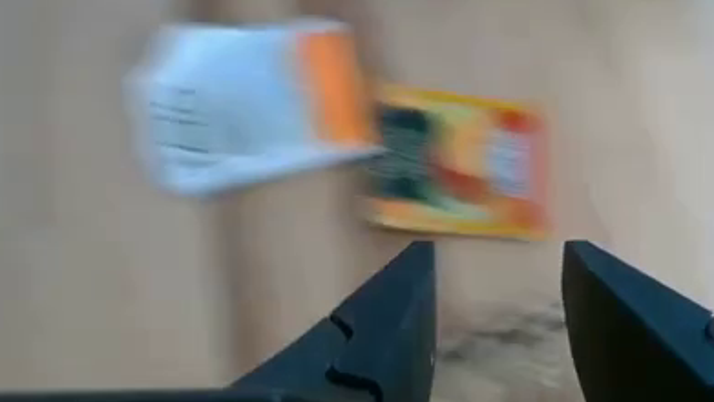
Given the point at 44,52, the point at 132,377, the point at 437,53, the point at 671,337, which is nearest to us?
the point at 671,337

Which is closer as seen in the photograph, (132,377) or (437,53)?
(132,377)

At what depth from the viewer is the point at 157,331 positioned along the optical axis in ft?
0.71

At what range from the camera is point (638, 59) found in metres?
0.29

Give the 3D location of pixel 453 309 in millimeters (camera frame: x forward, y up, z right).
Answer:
(235, -43, 39)

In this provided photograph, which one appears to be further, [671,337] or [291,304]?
[291,304]

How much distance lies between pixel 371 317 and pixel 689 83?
0.954 feet

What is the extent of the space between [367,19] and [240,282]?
0.13 m

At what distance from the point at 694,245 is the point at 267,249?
195 millimetres

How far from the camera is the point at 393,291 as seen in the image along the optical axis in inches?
3.25

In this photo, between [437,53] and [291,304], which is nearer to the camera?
[291,304]

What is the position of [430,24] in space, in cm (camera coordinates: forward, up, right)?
(27.4, 8.3, 3.5)

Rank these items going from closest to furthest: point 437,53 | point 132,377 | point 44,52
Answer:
point 132,377
point 44,52
point 437,53

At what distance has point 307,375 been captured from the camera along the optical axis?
0.06 m

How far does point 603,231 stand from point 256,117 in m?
0.16

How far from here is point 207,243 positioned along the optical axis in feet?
0.75

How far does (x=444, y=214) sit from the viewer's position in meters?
0.24

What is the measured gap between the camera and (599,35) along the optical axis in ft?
0.96

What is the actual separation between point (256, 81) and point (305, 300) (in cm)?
9.0

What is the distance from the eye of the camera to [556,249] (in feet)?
0.82

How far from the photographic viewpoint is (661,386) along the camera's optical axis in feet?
0.21

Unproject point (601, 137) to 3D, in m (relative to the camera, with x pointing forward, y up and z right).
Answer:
(0.272, 0.030, 0.118)

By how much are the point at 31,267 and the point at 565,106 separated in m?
0.22
